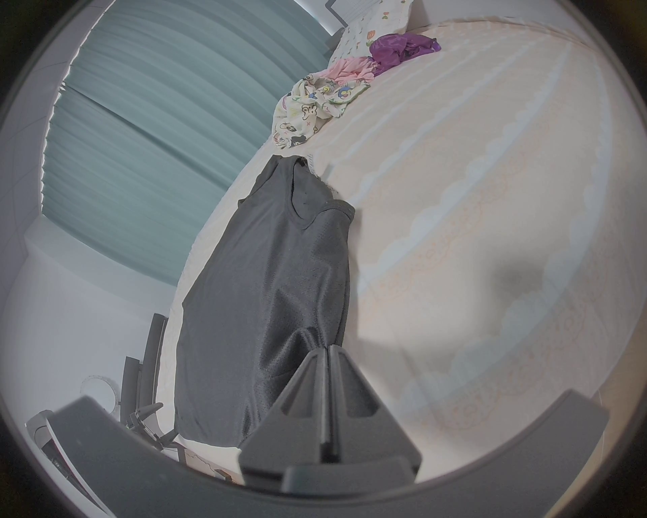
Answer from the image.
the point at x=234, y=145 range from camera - 1227 mm
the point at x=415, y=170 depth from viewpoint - 124 mm
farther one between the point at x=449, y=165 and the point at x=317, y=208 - the point at x=317, y=208
